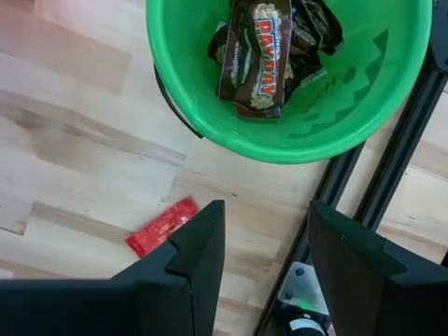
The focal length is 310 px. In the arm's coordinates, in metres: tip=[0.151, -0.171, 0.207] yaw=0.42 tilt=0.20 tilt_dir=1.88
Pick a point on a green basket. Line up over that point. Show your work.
Green basket: at (229, 132)
Where the gripper would land: (250, 150)
Offset right in the picture ≈ -0.019 m
Offset up in the picture ≈ 0.027 m
Picture right, in the arm's axes = (cos(yaw), sin(yaw)) = (cos(0.42), sin(0.42)) = (0.913, 0.408)
Picture up, in the arm's axes = (-sin(yaw), cos(yaw)) = (-0.408, 0.913)
Move = offset right · picture right + offset up · picture up = -0.019 · (0.913, 0.408) + 0.027 · (-0.408, 0.913) = (-0.028, 0.017) m
Target = tip + move = (0.151, -0.171) + (-0.028, 0.017) = (0.123, -0.154) m
Distance to move = √((-0.028)² + 0.017²) = 0.033 m
Lined up before the move (within 0.02 m)? 0.033 ≥ 0.02, so no
